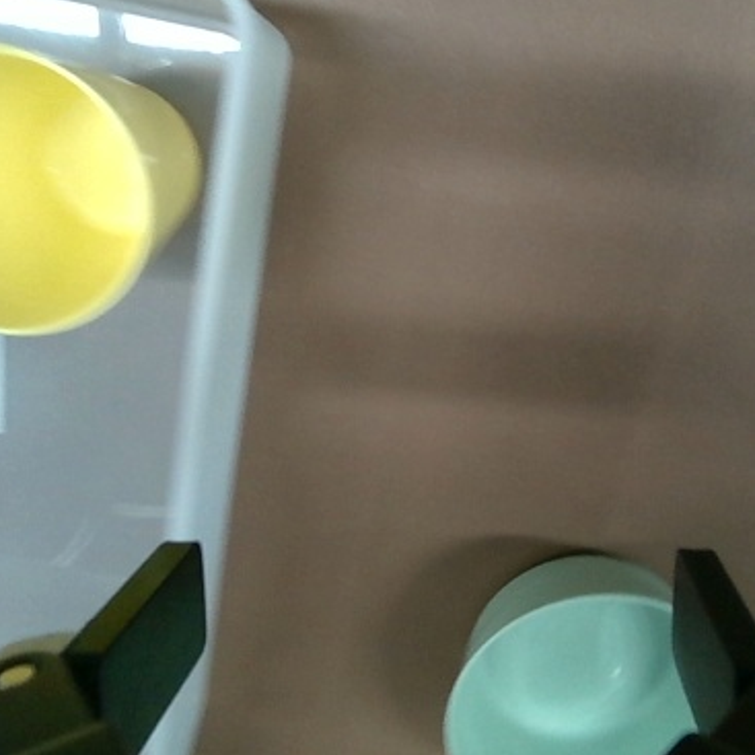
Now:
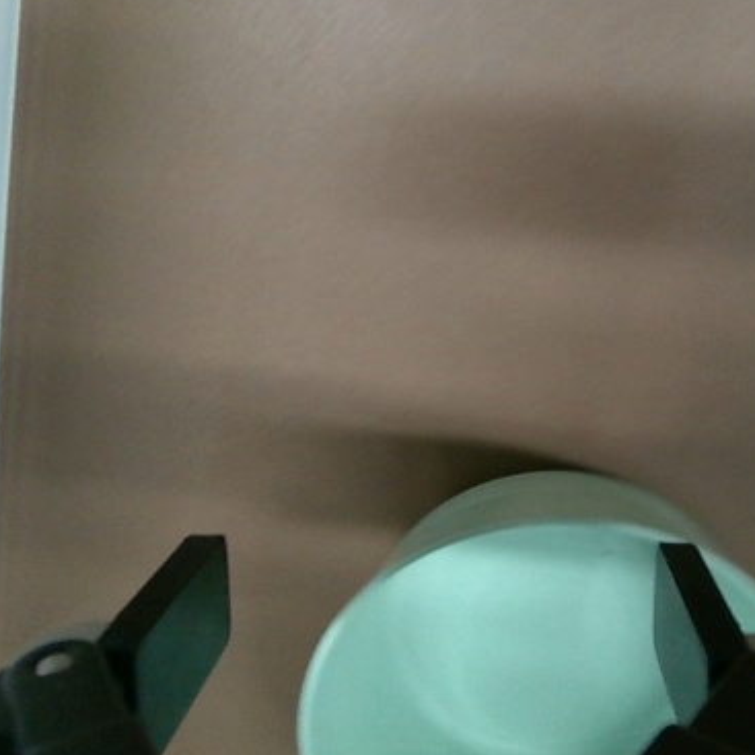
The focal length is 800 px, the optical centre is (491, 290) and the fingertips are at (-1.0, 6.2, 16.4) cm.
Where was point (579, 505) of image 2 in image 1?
[603, 580]
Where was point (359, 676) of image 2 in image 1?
[476, 697]
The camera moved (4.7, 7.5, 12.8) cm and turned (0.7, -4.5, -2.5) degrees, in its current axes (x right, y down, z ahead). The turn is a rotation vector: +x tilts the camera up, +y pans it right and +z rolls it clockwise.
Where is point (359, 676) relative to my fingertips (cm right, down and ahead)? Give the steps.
Match in image 1: (476, 697)
Lens distortion: small
Without the rotation = (476, 697) rotated by (-0.7, 4.5, 2.5) degrees = (521, 710)
Parallax in x = 521 - 359 = 162 px
Pixels from centre = 521 - 491 = 30 px
Depth = (focal length · move right - pixels from centre · move ahead) / parallax = (800 · 4.7 - 30 · 12.8) / 162 = (3760 - 384) / 162 = 3376 / 162 = 20.8 cm
Right of the camera = (x - centre x) · depth / focal length = (359 - 491) · 20.8 / 800 = -3.4 cm
Down from the camera = (y - centre y) · depth / focal length = (676 - 290) · 20.8 / 800 = 10.0 cm
From the fingertips = (right, down, depth) - fingertips = (-3.4, 10.0, 20.8) - (-1.0, 6.2, 16.4) = (-2.4, 3.8, 4.4) cm
Between the fingers? no
